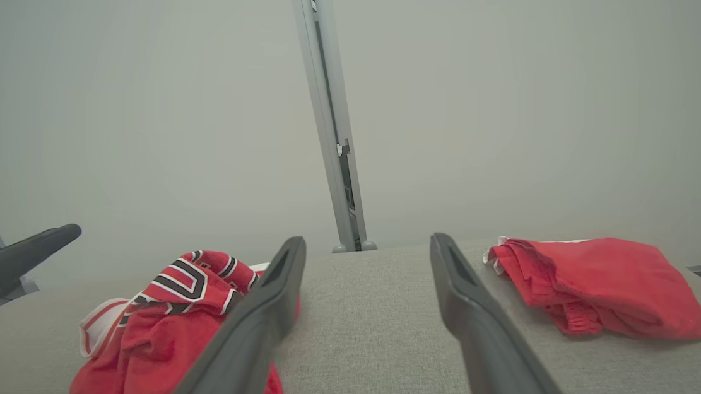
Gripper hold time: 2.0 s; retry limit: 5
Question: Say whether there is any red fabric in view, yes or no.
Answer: Yes

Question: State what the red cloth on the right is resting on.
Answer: The red cloth is resting on a light grey surface.

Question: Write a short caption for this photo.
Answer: Robot gripper facing two red garments

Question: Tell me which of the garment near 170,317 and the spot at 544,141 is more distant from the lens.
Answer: spot at 544,141

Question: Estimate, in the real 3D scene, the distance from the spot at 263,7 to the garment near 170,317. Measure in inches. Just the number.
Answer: 24

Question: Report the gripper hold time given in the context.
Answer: 2.0 s

